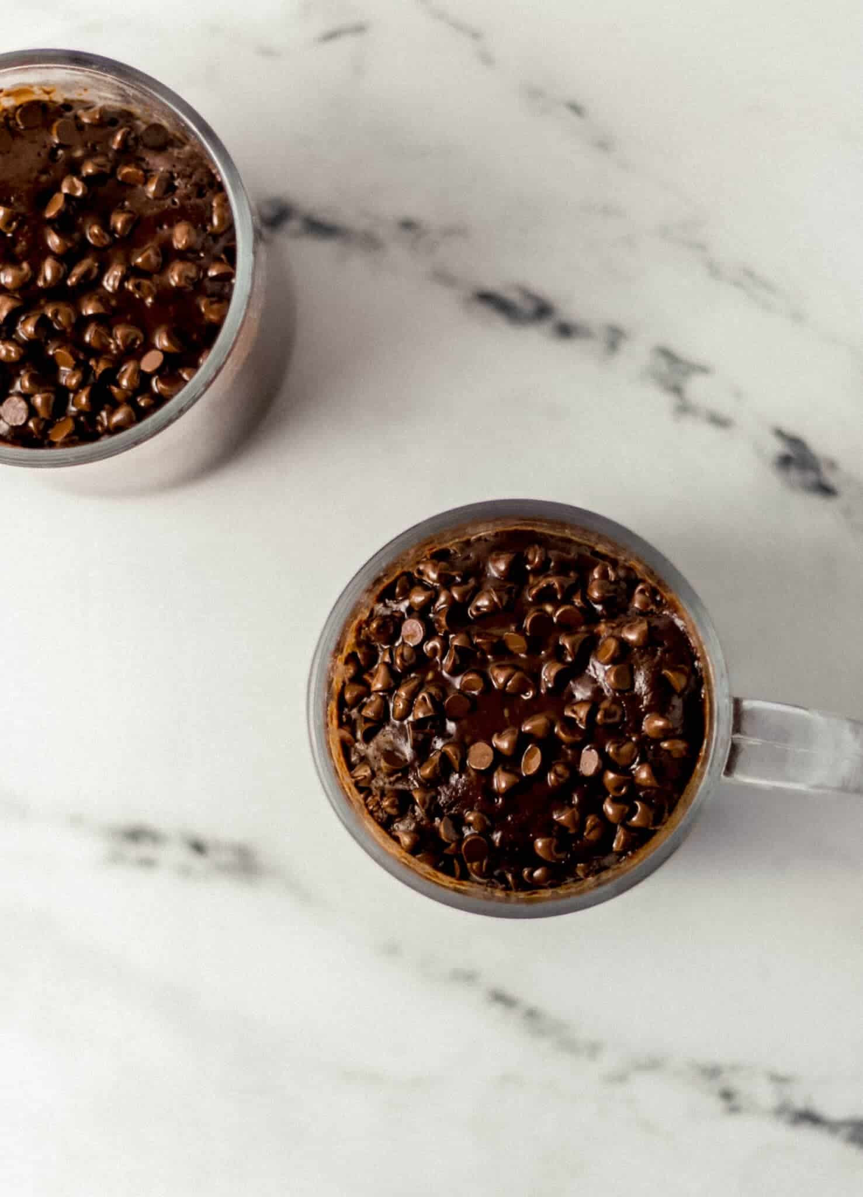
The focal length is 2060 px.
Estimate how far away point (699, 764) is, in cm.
40.7
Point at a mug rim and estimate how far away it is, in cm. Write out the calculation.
Position in the image: (475, 891)
Endpoints: (436, 517), (601, 902)
Apparent size = sqrt((601 - 436)^2 + (902 - 517)^2) = 419 px
True size ≈ 8.4 cm
Depth = focal length * true size / apparent size = 2060 * 8.4 / 419 = 41.3 cm
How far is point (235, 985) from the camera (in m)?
0.455
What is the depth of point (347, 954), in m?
0.454
